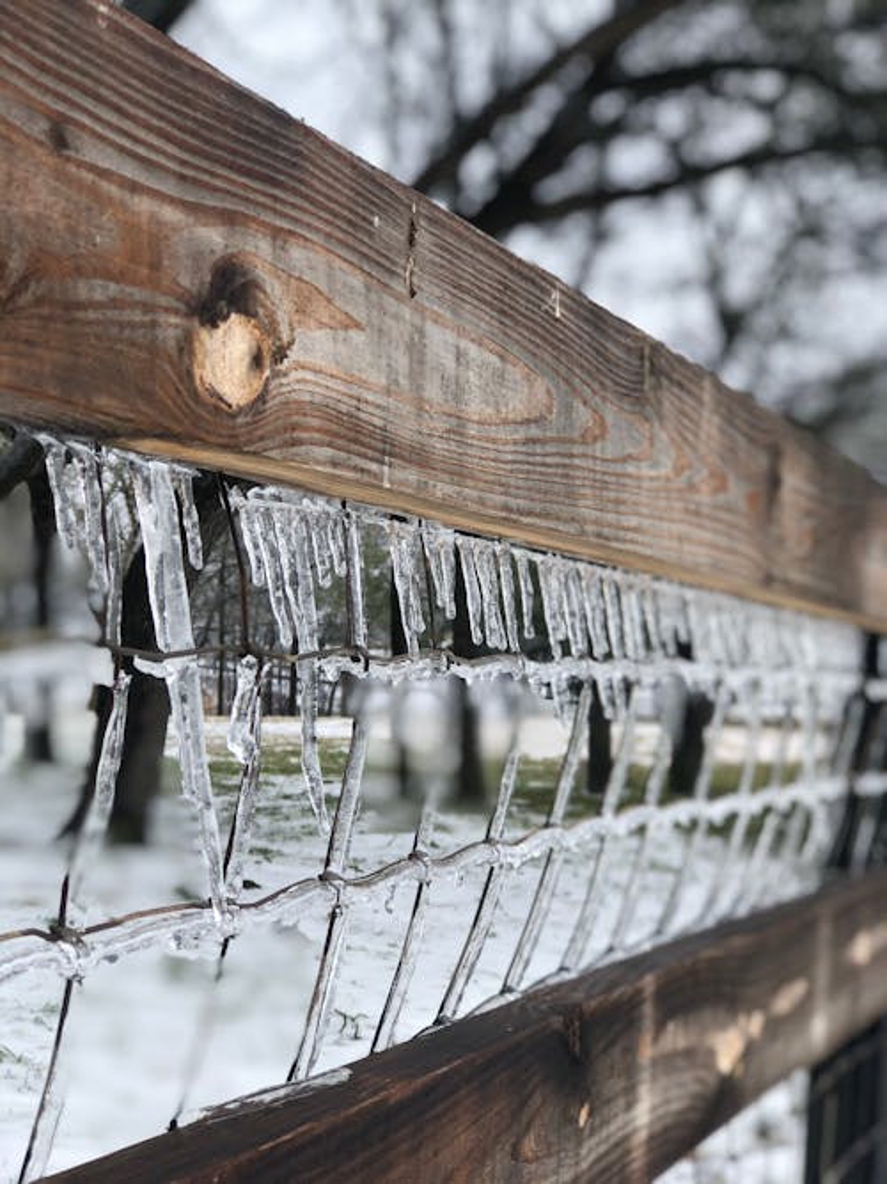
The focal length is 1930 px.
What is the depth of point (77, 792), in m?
0.676
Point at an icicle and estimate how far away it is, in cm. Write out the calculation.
Pixel: (178, 639)
Edges: (149, 462), (220, 920)
Span in the image = sqrt((220 - 149)^2 + (920 - 462)^2) = 463 px
Actual span ≈ 16.7 cm
Depth = focal length * actual span / span in the image = 1930 * 16.7 / 463 = 69.6 cm
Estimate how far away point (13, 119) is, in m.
0.600
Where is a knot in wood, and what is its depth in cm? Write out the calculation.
Pixel: (231, 361)
Edges: (231, 410), (233, 313)
Span in the image = sqrt((233 - 231)^2 + (410 - 313)^2) = 97 px
Actual span ≈ 3.5 cm
Depth = focal length * actual span / span in the image = 1930 * 3.5 / 97 = 69.6 cm
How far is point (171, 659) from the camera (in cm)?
69.3
